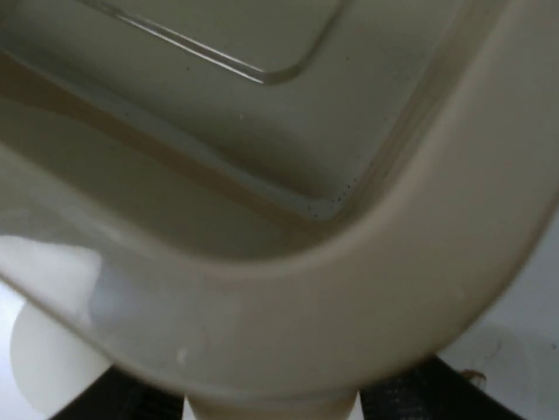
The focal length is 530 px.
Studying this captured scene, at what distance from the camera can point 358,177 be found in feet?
0.478

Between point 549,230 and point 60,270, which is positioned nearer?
point 60,270

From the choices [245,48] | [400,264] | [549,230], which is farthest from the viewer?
[245,48]

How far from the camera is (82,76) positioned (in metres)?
0.169

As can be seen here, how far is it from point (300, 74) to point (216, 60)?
2.7 centimetres

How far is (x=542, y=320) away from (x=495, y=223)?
0.095 meters

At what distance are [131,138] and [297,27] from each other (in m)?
0.060

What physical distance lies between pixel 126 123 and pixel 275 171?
0.163ft

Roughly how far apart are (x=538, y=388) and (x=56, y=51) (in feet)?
0.561

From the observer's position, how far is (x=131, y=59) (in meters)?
0.167

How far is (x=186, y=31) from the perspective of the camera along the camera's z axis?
16.5cm

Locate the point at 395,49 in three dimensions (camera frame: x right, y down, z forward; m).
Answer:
(0.032, -0.045, 0.151)

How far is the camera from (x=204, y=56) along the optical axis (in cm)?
16.2

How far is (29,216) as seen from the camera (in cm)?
6.1

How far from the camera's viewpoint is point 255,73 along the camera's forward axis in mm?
157

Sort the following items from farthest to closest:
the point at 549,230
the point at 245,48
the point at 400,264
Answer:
the point at 245,48
the point at 549,230
the point at 400,264

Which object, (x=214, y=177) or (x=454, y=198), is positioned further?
(x=214, y=177)

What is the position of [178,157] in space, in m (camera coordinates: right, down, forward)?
(-0.030, -0.016, 0.155)

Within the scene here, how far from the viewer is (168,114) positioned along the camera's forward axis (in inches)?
6.29

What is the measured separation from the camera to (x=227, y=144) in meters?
0.154

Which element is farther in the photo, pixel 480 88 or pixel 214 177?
pixel 214 177

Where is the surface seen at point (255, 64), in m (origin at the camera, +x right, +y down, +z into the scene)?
(-0.007, -0.043, 0.158)
